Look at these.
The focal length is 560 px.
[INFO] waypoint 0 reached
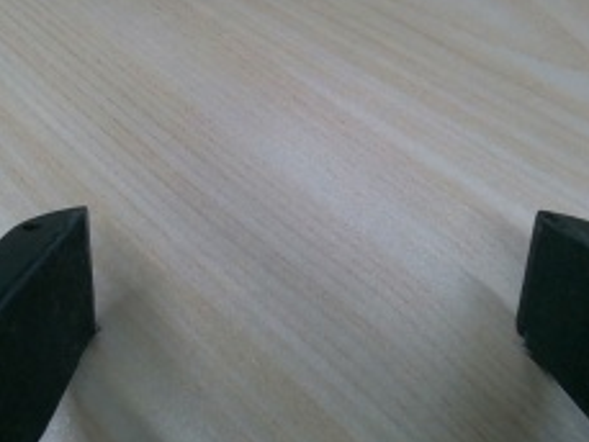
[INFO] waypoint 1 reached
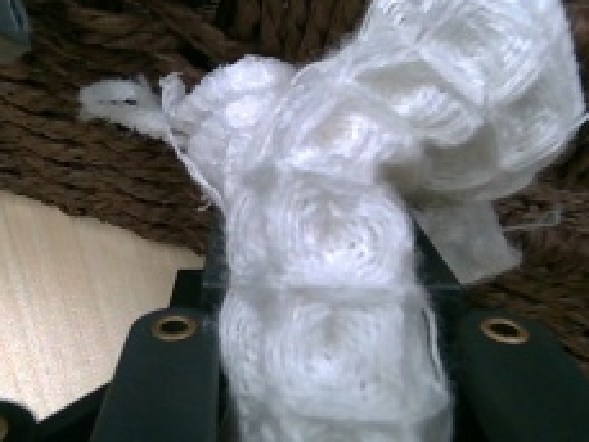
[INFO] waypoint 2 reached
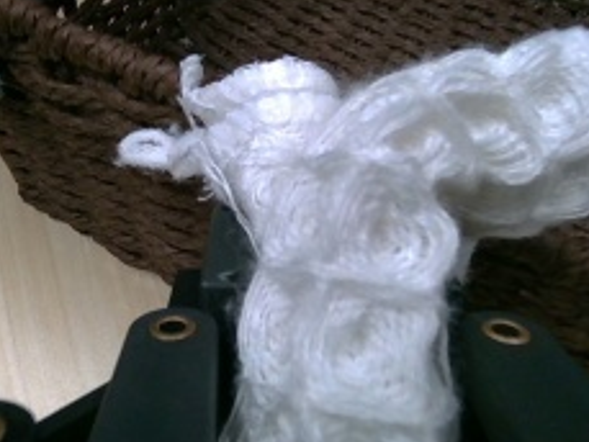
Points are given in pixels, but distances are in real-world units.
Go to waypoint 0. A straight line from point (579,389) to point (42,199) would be 10 cm long.
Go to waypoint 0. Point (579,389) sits 8 cm from the camera.
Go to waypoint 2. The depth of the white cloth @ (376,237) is 7 cm.
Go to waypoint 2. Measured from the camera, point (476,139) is 7 cm away.
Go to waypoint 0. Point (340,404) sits 10 cm from the camera.
